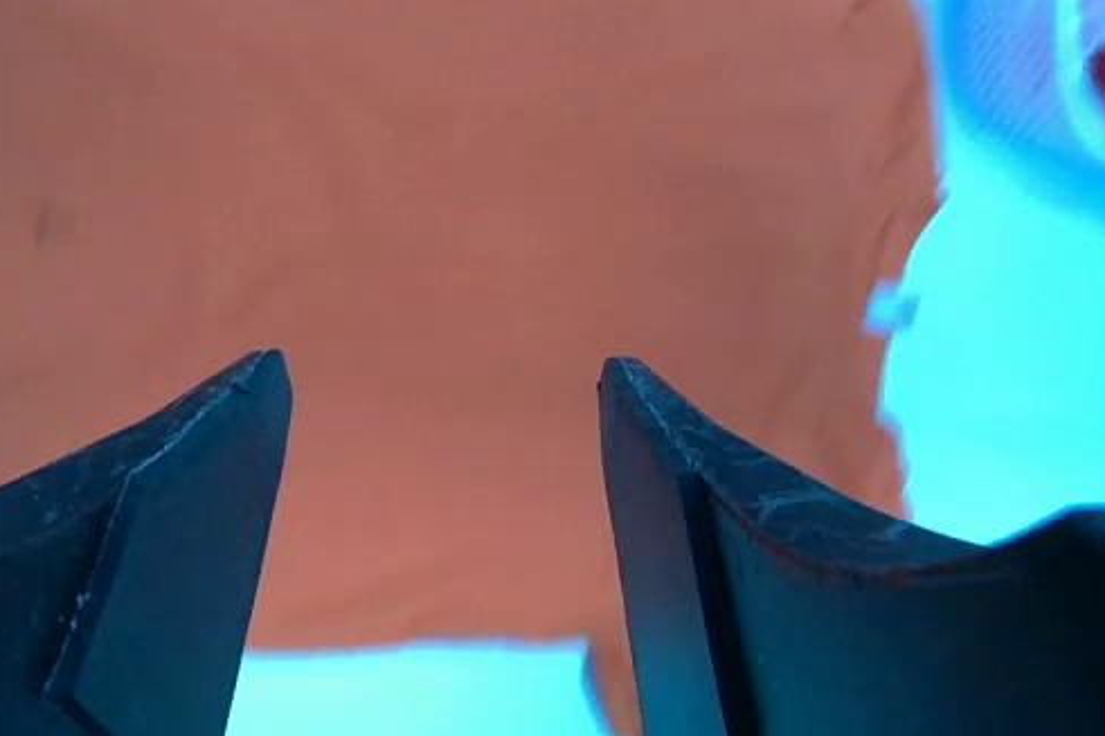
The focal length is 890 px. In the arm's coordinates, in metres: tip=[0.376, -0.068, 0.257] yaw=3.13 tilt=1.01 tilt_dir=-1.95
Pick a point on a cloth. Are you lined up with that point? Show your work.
Cloth: at (196, 43)
Going straight down, the gripper lands at: (167, 332)
Offset right in the image ≈ 0.010 m
Offset up in the image ≈ 0.121 m
Image right, in the arm's axes = (cos(yaw), sin(yaw)) = (cos(3.13), sin(3.13)) = (-1.000, 0.012)
Image up, in the arm's axes = (-sin(yaw), cos(yaw)) = (-0.012, -1.000)
Move = offset right * image right + offset up * image up = 0.010 * (-1.000, 0.012) + 0.121 * (-0.012, -1.000) = (-0.011, -0.121) m
Goal = tip + move = (0.376, -0.068) + (-0.011, -0.121) = (0.365, -0.189) m
Length of the move = sqrt((-0.011)^2 + (-0.121)^2) = 0.121 m
Lined up (within 0.02 m)? 0.121 >= 0.02, so no
